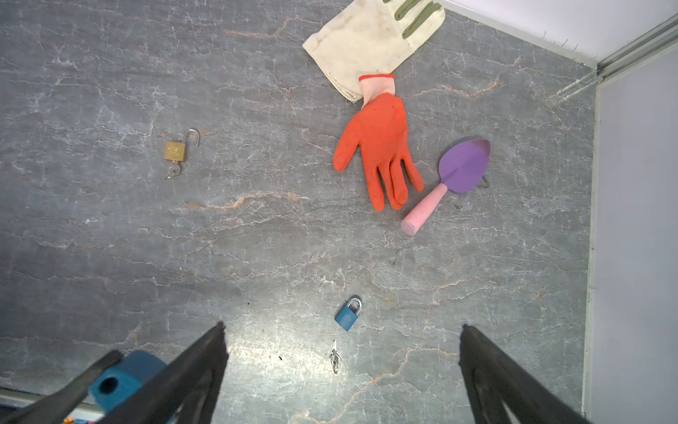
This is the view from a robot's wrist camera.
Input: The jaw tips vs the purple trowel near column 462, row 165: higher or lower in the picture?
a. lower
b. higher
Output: a
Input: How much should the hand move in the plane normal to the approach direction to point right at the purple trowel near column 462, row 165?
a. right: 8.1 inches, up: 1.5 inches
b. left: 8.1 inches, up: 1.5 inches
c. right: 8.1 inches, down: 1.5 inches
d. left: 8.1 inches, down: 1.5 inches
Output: c
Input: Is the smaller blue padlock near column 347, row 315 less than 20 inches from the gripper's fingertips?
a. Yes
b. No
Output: a
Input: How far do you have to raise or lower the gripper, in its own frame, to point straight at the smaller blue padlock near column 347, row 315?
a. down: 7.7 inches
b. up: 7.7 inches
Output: a
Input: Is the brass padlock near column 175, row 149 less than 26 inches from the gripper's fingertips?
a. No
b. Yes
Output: b
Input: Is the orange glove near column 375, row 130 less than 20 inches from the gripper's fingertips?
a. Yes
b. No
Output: a
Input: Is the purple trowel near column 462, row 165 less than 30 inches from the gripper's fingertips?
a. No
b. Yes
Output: b
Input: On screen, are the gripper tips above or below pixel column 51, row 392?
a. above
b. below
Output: a
